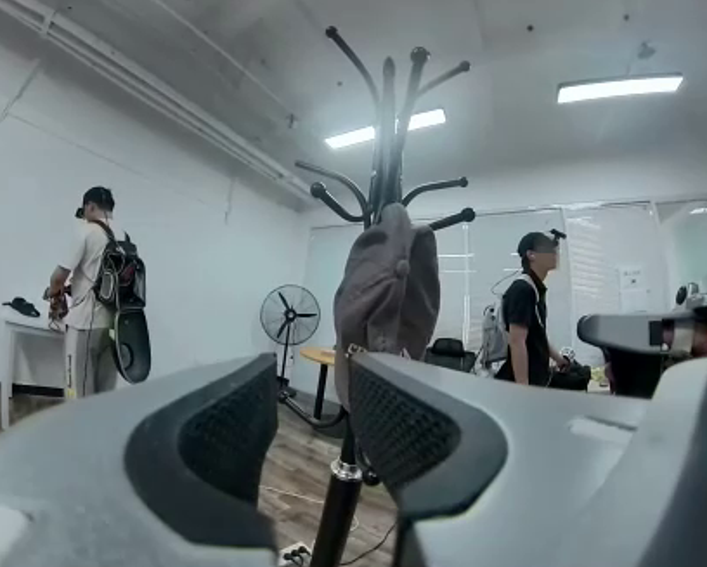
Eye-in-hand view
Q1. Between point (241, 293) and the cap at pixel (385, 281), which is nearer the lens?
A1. cap at pixel (385, 281)

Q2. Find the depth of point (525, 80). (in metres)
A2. 2.16

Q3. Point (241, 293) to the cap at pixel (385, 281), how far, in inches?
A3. 126

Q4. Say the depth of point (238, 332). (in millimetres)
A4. 3137

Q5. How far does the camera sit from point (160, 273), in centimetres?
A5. 222

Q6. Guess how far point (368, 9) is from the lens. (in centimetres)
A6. 166

